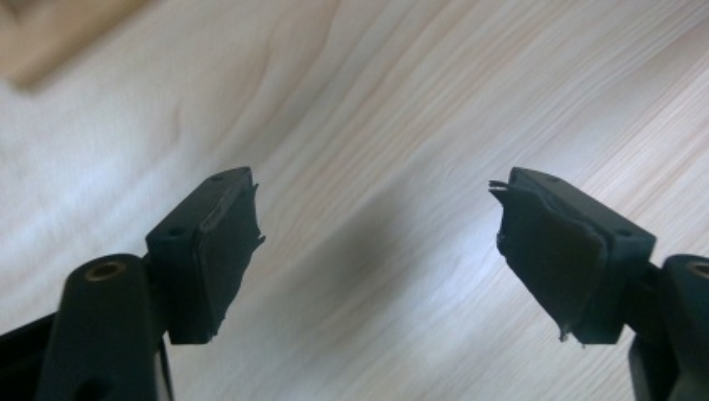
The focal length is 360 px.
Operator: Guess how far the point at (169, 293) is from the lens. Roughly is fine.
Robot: About 0.07 metres.
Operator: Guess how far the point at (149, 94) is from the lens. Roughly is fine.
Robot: About 0.16 metres.
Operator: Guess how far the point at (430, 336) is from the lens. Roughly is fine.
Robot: About 0.15 metres.
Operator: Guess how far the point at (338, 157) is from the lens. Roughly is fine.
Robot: About 0.16 metres.
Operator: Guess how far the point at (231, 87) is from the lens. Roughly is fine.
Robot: About 0.16 metres.
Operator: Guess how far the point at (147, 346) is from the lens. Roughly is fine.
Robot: About 0.05 metres.
